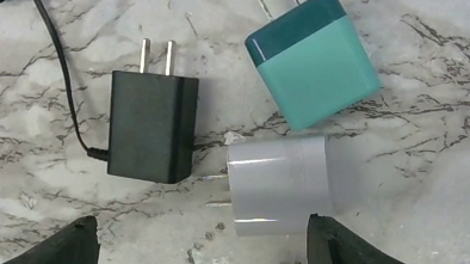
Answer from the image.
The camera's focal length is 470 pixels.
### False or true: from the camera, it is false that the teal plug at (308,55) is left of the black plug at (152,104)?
true

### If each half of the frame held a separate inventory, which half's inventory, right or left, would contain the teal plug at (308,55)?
right

